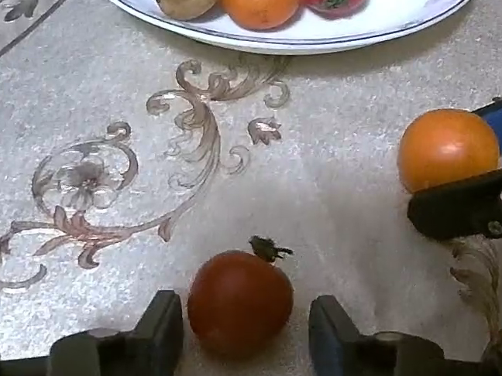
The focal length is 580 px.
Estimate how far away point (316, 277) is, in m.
0.17
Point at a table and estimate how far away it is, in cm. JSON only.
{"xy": [8, 117], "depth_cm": 20.7}
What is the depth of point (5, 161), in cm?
19.7
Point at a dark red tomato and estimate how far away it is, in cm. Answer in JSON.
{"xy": [240, 305], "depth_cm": 14.3}
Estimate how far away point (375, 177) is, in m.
0.19
